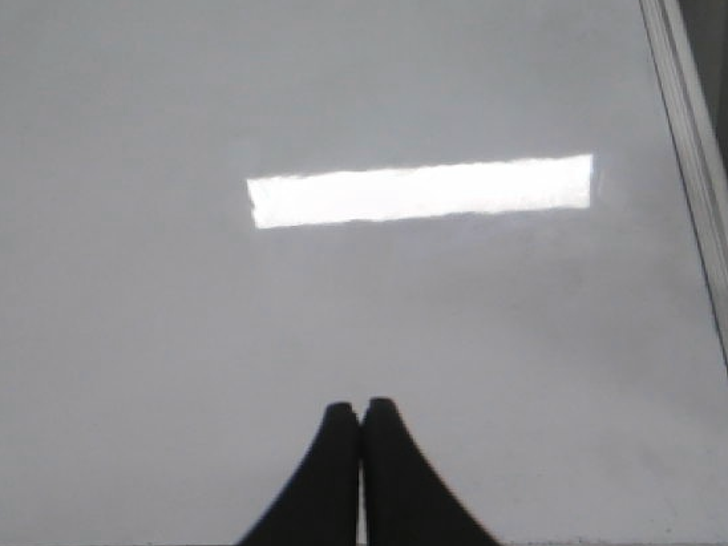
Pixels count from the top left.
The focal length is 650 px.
| depth reading for the point at column 550, row 243 | 31.0 cm |
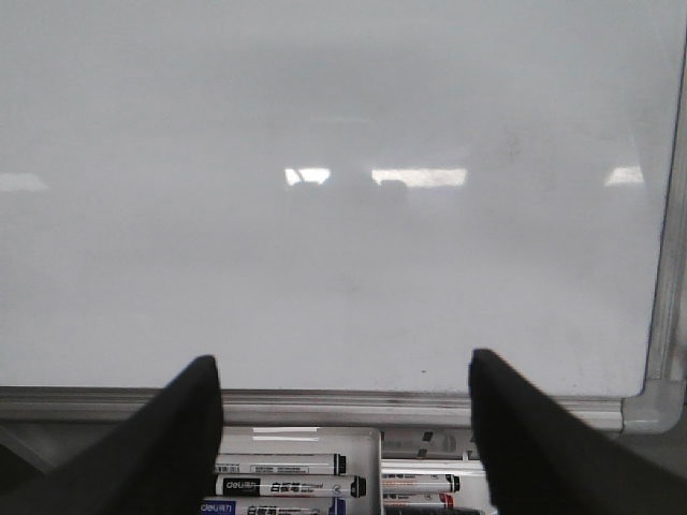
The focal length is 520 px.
| depth reading for the point at column 486, row 165 | 26.0 cm |
